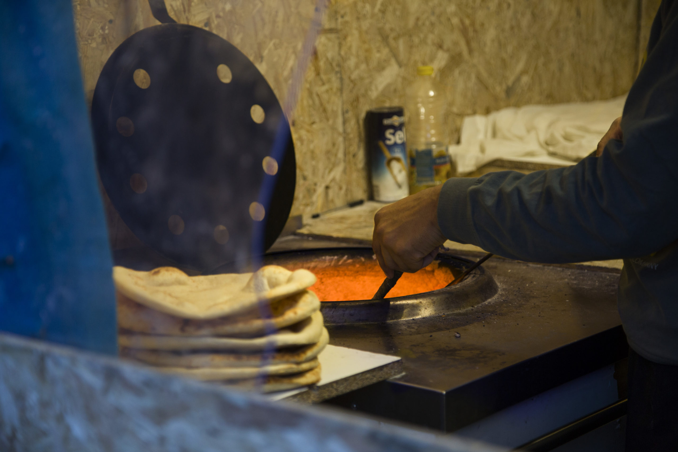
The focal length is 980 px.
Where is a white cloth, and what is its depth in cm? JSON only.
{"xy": [535, 133], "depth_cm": 231.5}
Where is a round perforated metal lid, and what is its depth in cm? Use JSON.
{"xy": [193, 146], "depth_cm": 153.1}
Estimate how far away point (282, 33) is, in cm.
190.2
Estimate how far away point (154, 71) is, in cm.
147.1
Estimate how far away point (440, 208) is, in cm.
130.7
